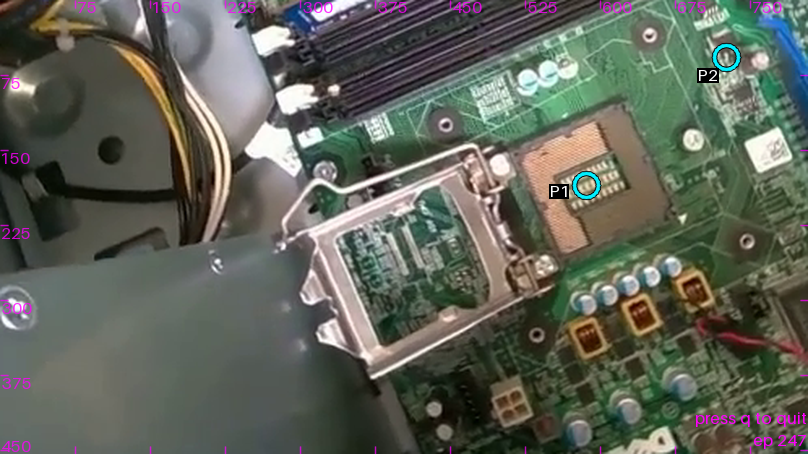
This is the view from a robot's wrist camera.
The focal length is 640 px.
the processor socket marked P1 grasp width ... 4.0 cm
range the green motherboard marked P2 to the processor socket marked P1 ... 6.4 cm
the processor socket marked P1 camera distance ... 21.1 cm
